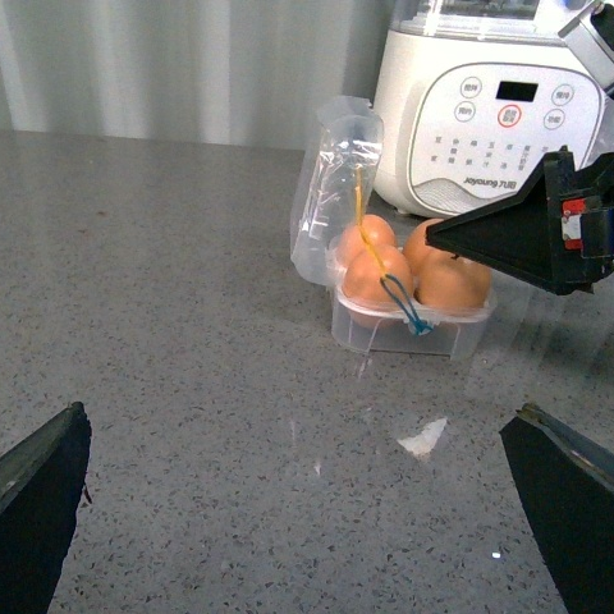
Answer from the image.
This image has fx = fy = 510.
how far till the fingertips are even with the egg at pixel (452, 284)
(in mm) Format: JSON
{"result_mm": 197}

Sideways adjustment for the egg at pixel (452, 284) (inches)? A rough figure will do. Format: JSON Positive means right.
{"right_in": 4}

